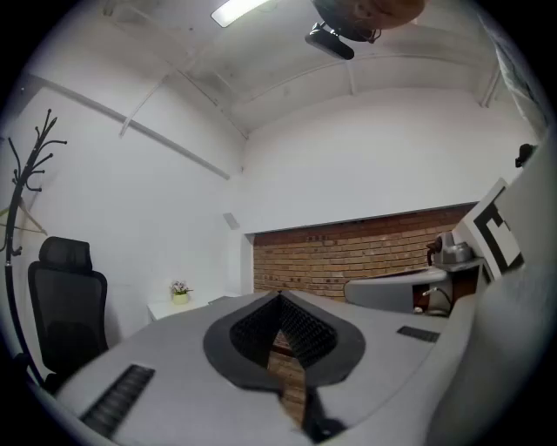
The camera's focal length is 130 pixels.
**Question:** Pixel (251, 239) and pixel (303, 176): distance, in feet? Leave out the unit.
**Answer:** 3.3

**Question:** How far does pixel (365, 265) lie from the point of view of this shot, in feet? Leave out the unit.
**Answer:** 3.4

**Question:** Which is further into the scene, pixel (303, 176) or pixel (269, 241)?
**Answer:** pixel (269, 241)

**Question:** Can you estimate how far pixel (365, 265) is from pixel (181, 149), in feet? Leave out the unit.
**Answer:** 7.0

**Question:** What is the true 3D distance from pixel (218, 239) to pixel (269, 241), in feet? Leave out the unit.
**Answer:** 2.0

